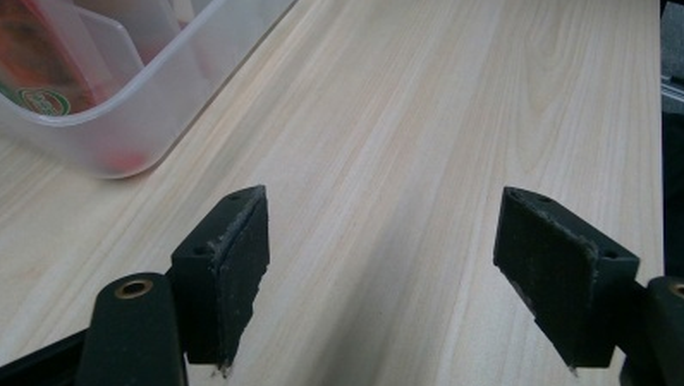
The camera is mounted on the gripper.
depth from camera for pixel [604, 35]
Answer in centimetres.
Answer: 24.0 cm
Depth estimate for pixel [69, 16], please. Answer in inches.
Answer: 4.5 in
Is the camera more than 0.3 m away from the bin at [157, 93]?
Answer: No
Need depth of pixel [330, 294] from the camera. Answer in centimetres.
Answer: 15.1 cm
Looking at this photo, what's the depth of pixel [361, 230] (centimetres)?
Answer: 16.5 cm
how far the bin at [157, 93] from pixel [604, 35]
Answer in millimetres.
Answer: 272 mm
